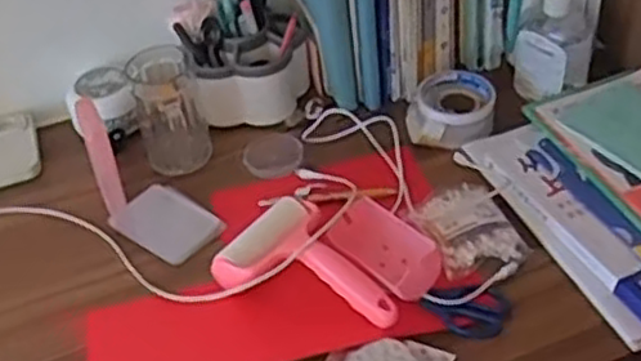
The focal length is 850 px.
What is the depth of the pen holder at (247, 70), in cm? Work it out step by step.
Edge pixels: (189, 70), (309, 70)
True size ≈ 14.6 cm
Size in the image = 309 - 189 = 120 px
Distance = focal length · true size / size in the image = 850 · 14.6 / 120 = 103.4 cm
